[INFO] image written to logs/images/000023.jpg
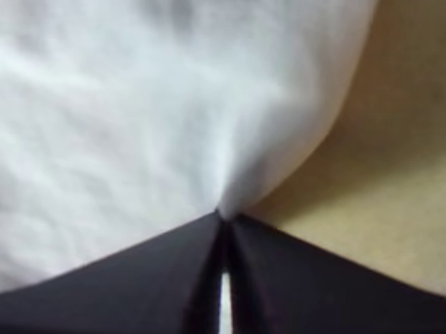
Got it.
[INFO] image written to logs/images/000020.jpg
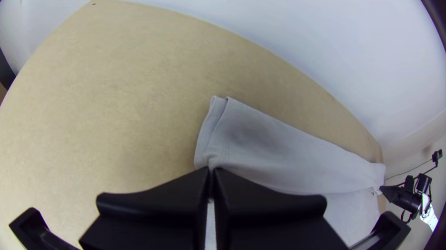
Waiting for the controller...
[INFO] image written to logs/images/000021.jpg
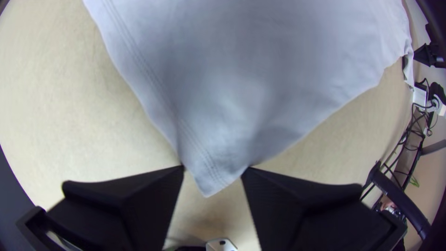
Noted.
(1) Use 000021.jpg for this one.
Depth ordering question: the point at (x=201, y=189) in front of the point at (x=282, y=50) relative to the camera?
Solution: nope
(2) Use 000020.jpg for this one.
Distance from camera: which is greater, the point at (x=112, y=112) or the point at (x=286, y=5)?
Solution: the point at (x=286, y=5)
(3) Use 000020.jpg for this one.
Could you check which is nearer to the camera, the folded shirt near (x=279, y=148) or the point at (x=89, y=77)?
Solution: the point at (x=89, y=77)
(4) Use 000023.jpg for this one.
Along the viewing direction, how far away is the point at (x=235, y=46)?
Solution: about 8.9 centimeters
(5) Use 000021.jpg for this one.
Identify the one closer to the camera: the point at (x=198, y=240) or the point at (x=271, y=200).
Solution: the point at (x=271, y=200)
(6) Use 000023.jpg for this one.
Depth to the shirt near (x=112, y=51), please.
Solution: about 9.3 centimeters
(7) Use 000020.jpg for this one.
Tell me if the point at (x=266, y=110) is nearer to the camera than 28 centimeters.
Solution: yep
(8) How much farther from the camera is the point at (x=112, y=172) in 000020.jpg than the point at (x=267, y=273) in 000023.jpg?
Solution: 4.5 centimeters
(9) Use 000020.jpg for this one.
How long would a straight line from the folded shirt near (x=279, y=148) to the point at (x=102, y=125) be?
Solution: about 19.9 centimeters
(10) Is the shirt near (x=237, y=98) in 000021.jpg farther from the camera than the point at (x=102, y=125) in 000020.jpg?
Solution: nope
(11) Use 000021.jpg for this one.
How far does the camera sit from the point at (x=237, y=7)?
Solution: about 8.0 centimeters
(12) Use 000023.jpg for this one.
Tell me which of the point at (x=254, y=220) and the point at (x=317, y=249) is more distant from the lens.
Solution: the point at (x=254, y=220)
